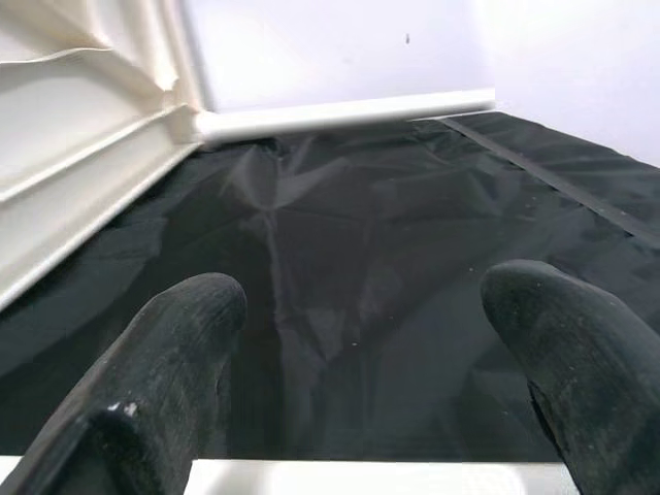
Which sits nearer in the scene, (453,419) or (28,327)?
(453,419)

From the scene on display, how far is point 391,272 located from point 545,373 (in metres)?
0.207

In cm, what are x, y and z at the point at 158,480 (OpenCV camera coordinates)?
(-2.5, 3.5, 6.1)

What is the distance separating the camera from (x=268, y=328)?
24.5cm

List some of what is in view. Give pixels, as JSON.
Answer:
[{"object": "ribbed white tabletop underside", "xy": [83, 134]}, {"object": "white plastic tube", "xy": [351, 477]}]

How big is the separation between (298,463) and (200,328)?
111mm

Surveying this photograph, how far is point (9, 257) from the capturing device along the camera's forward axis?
0.742 feet

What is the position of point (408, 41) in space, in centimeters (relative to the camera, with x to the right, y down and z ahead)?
(10.3, -26.1, 54.1)

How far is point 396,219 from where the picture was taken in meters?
0.346

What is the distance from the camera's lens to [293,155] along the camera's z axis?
538 millimetres

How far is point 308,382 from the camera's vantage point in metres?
0.208

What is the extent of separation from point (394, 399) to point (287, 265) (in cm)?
13.2

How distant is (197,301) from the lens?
0.080 m

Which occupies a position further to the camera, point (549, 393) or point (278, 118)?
point (278, 118)

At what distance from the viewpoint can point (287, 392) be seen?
0.203m

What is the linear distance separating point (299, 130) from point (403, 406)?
0.432 metres

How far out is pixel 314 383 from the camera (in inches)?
8.16
